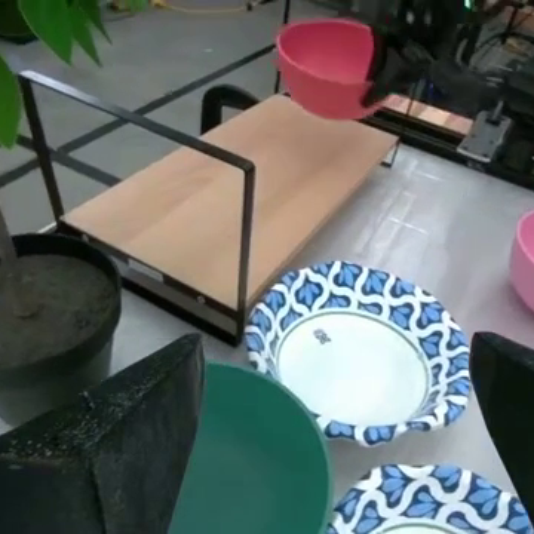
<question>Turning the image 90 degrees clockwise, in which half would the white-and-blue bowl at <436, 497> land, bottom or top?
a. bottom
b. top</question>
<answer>a.</answer>
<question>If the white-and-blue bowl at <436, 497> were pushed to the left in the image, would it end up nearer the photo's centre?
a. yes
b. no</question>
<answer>a.</answer>
